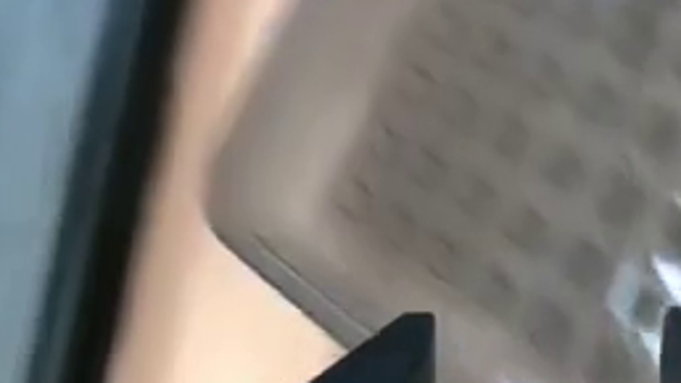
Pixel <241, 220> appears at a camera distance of 231 mm.
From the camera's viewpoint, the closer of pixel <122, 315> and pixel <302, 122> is pixel <302, 122>.
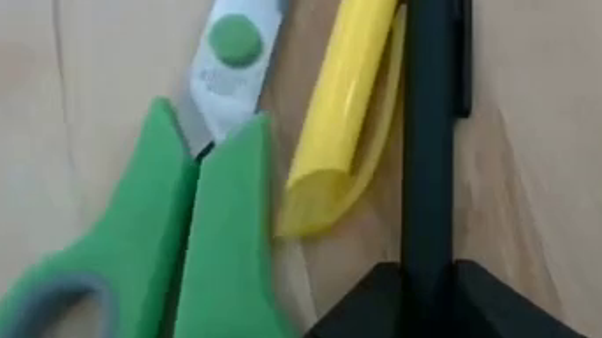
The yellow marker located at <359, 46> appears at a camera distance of 105 mm.
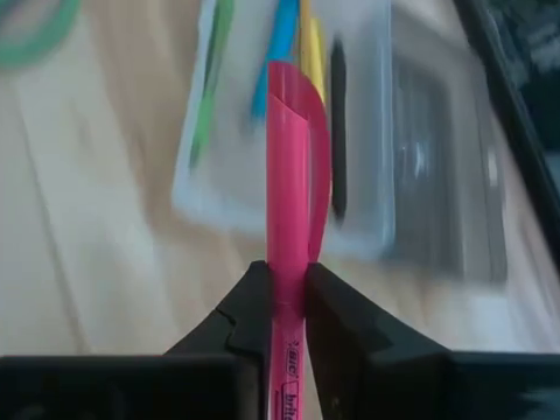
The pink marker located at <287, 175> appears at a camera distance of 96 mm.
